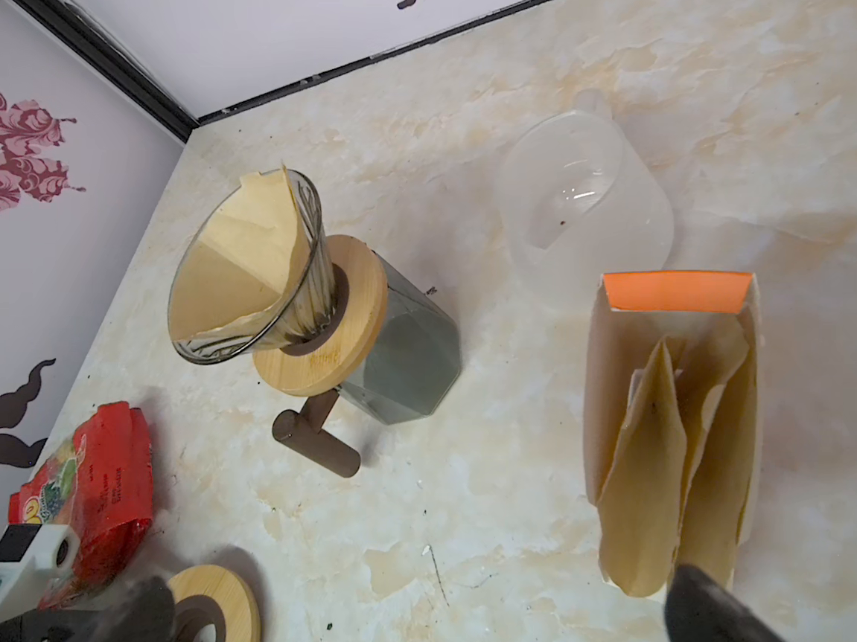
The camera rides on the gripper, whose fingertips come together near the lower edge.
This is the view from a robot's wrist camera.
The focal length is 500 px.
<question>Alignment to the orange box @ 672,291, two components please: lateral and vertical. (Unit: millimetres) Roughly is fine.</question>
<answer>101 mm to the right, then 7 mm up</answer>
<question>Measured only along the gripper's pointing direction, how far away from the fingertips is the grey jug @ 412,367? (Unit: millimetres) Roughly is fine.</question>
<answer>~215 mm</answer>
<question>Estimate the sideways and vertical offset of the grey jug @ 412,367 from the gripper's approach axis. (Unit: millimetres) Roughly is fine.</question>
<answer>1 mm to the right, then 90 mm down</answer>
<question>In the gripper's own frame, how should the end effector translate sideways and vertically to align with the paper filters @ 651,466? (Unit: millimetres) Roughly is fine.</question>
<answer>94 mm to the right, then 52 mm down</answer>
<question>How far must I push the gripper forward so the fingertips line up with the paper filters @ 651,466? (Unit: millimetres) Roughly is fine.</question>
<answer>~87 mm</answer>
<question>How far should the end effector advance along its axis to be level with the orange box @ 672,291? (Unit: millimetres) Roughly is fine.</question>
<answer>~114 mm</answer>
